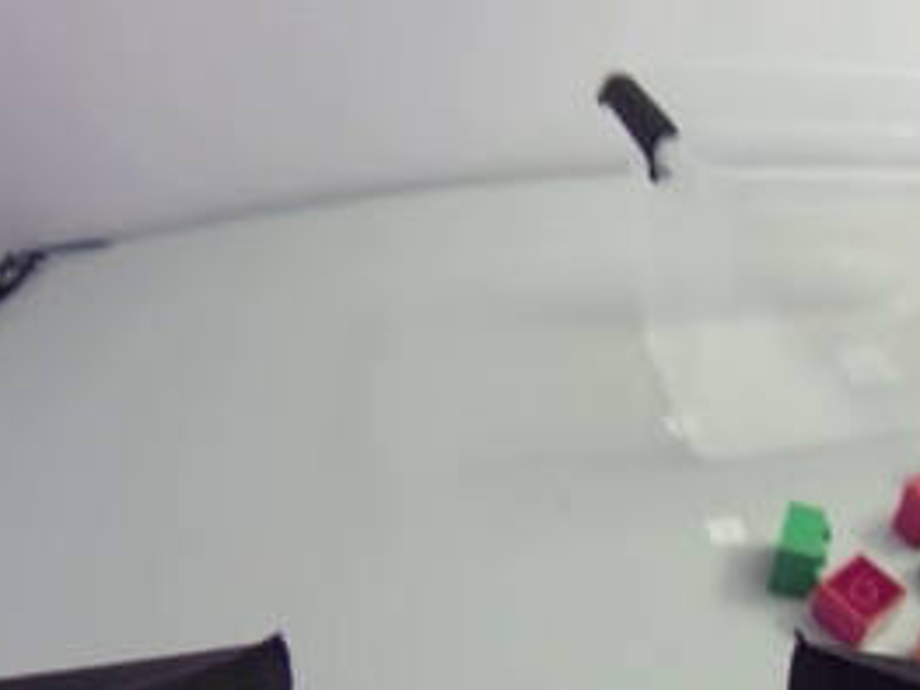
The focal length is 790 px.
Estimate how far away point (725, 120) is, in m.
0.450
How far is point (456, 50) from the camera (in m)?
0.650
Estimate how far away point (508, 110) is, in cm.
69.6
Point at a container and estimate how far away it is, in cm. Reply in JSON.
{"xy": [893, 211], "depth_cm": 31.6}
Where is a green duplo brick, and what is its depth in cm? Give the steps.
Location: (799, 555)
Edges: (791, 593), (812, 508)
Apparent size = sqrt((812 - 791)**2 + (593 - 508)**2) = 88 px
True size ~ 4.1 cm
Distance from the camera = focal length * true size / apparent size = 790 * 4.1 / 88 = 36.8 cm
